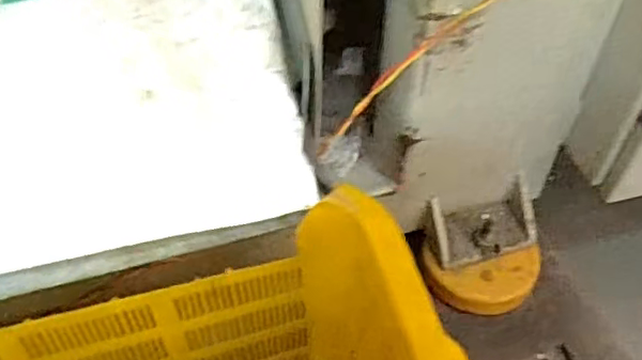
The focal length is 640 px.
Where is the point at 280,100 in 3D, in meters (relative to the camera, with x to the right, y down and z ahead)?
(-0.033, -0.066, 0.529)

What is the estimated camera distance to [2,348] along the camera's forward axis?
509mm

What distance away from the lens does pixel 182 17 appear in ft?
1.769

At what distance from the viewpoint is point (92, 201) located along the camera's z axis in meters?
0.510

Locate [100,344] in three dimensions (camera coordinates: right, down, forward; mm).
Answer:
(-191, 142, 549)

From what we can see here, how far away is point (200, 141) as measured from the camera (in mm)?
526

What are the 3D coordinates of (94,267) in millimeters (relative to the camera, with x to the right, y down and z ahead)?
(-174, 68, 489)

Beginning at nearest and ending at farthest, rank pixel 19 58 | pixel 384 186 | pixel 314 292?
pixel 19 58, pixel 314 292, pixel 384 186

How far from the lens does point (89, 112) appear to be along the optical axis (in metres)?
0.516

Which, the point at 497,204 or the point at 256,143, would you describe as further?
the point at 497,204

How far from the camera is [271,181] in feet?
1.712

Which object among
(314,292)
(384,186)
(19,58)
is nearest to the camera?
(19,58)

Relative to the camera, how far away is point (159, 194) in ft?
1.694

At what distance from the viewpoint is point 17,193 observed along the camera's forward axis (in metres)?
0.502

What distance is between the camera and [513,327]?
2.357ft

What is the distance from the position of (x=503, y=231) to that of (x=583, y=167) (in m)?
0.113

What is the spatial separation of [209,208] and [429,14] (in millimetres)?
235

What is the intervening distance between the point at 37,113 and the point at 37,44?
0.189 ft

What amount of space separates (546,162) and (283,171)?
342 millimetres

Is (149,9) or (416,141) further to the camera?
(416,141)

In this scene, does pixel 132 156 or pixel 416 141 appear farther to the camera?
pixel 416 141

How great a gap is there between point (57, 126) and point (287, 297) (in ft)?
0.810

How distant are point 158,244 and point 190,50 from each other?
0.164 meters
